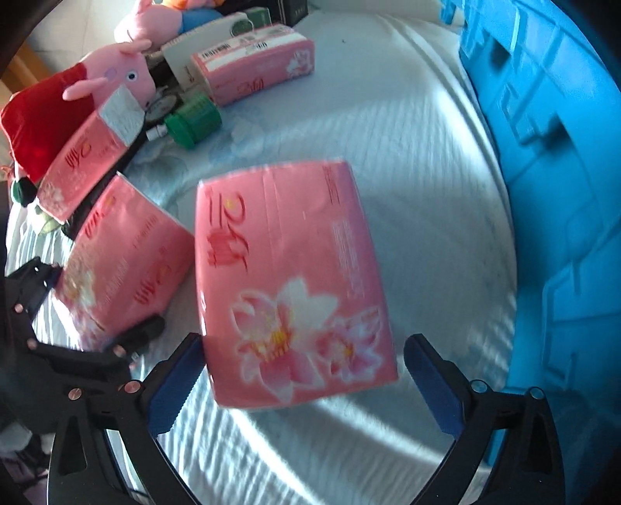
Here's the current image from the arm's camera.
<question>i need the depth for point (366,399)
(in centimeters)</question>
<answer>13.9</answer>
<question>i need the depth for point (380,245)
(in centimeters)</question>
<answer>17.6</answer>
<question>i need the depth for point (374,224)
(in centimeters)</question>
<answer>17.8</answer>
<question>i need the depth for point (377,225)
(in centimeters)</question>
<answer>17.8</answer>
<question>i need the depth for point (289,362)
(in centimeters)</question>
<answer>9.5</answer>
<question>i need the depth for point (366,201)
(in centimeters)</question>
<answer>17.8</answer>
